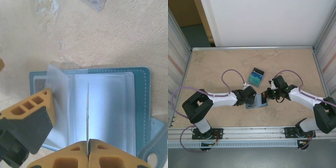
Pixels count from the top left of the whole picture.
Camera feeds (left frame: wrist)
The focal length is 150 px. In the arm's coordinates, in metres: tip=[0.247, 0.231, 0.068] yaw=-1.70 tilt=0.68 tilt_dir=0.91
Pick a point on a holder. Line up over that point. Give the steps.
Holder: at (142, 97)
Where the gripper would land: (125, 122)
Gap right in the picture ≈ 0.014 m
Gap up in the picture ≈ 0.024 m
Picture right, in the arm's axes = (cos(yaw), sin(yaw)) = (cos(-1.70), sin(-1.70)) = (-0.129, -0.992)
Picture up, in the arm's axes = (-sin(yaw), cos(yaw)) = (0.992, -0.129)
Move = gap right × picture right + gap up × picture up = 0.014 × (-0.129, -0.992) + 0.024 × (0.992, -0.129) = (0.022, -0.017) m
New position = tip + move = (0.247, 0.231) + (0.022, -0.017) = (0.269, 0.214) m
Distance to move = √(0.022² + (-0.017)²) = 0.028 m
Lined up before moving (within 0.02 m)? 0.028 ≥ 0.02, so no
